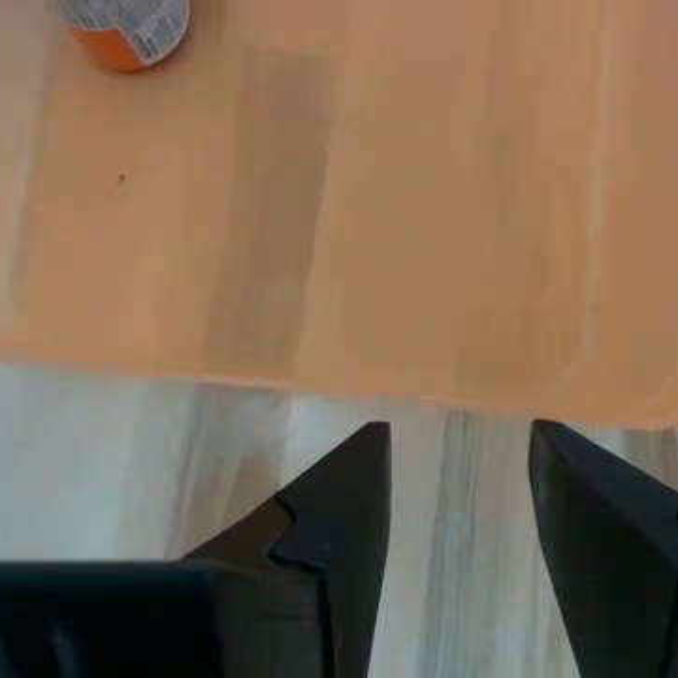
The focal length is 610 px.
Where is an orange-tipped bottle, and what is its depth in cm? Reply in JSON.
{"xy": [130, 31], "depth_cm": 16.2}
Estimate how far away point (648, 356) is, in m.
0.173
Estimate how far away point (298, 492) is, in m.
0.076
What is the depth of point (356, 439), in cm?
9.5
